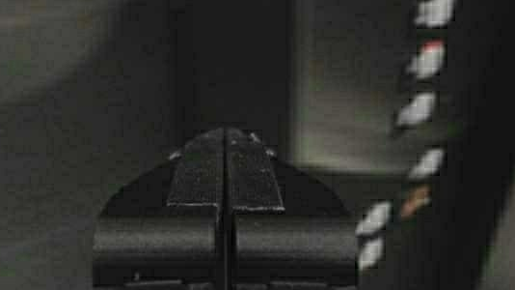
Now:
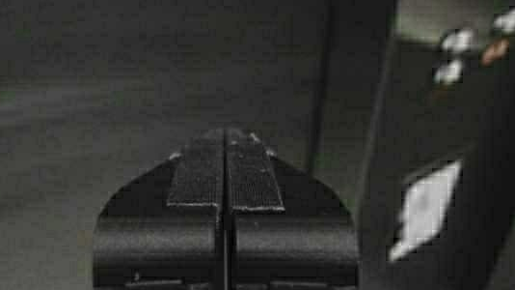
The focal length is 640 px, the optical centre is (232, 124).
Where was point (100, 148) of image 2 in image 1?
out of view
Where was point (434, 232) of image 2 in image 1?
out of view
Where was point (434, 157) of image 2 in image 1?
out of view
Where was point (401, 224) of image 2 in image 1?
out of view
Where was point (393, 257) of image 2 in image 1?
out of view
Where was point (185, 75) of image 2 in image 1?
out of view
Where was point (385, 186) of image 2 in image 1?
out of view
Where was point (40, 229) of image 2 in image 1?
out of view
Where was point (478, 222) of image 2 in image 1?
out of view
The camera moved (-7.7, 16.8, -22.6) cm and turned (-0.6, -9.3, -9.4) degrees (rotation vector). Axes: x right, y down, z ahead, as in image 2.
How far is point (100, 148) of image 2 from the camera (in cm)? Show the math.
Match in image 1: out of view, so can't triangulate
Estimated depth ≈ 59.1 cm
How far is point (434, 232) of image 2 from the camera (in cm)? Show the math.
Match in image 1: out of view, so can't triangulate
Estimated depth ≈ 90.9 cm
